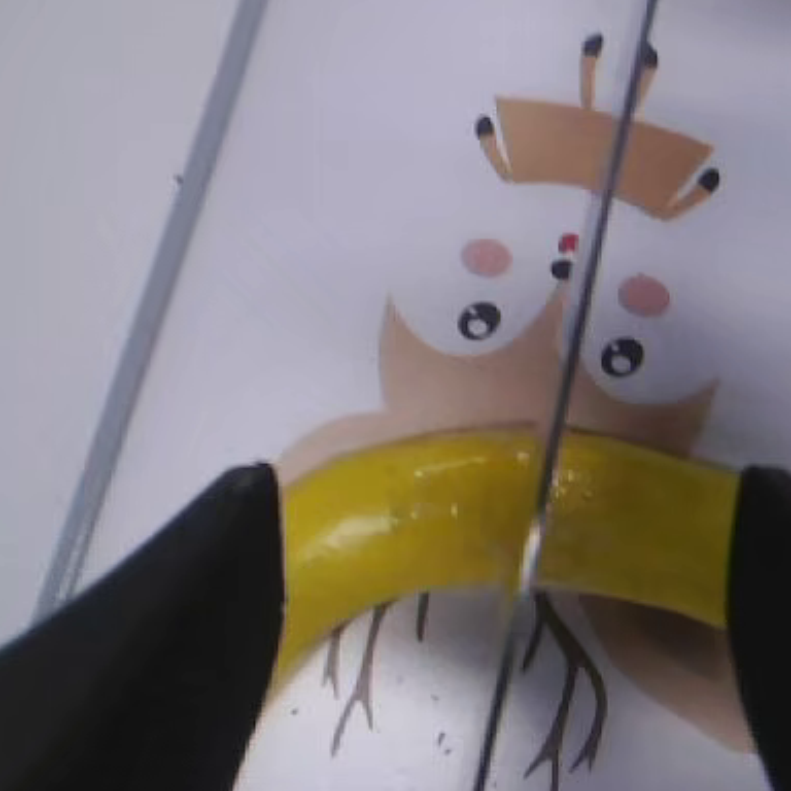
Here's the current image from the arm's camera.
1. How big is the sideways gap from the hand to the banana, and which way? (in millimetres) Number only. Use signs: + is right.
-21
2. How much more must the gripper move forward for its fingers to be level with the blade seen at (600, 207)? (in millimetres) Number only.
154
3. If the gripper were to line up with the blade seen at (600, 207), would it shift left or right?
right
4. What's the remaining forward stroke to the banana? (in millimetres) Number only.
87
